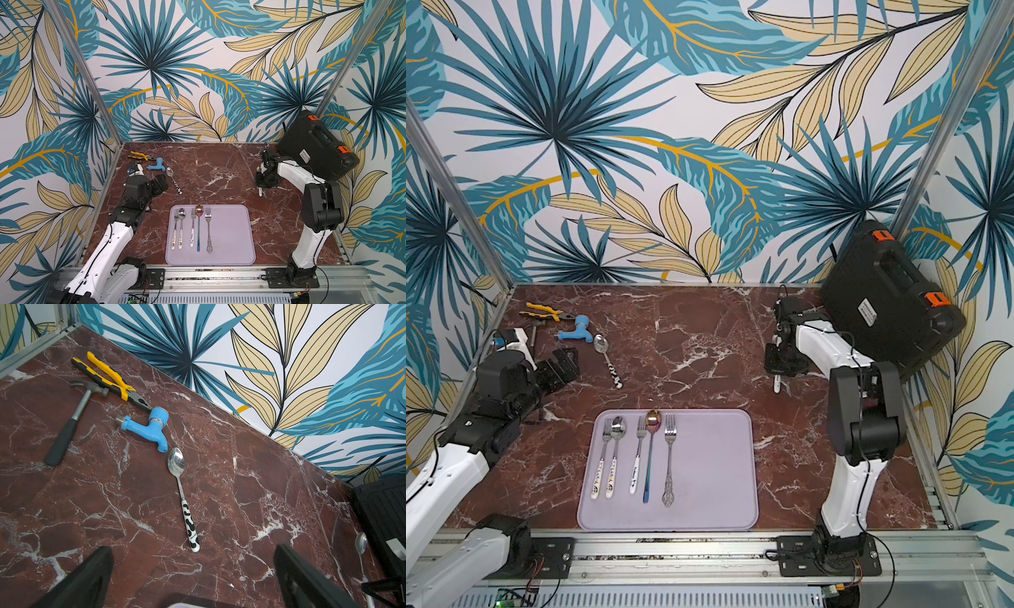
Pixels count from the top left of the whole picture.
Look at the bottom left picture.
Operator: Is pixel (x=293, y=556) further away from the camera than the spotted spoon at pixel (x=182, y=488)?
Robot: No.
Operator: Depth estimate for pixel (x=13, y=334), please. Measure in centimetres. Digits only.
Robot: 31.2
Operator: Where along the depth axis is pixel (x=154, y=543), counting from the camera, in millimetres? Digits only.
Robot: 266
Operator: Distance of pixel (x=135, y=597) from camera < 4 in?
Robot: No.
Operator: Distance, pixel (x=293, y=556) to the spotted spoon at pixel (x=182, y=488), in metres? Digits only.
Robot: 0.261
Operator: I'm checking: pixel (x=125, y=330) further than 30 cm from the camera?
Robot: Yes.
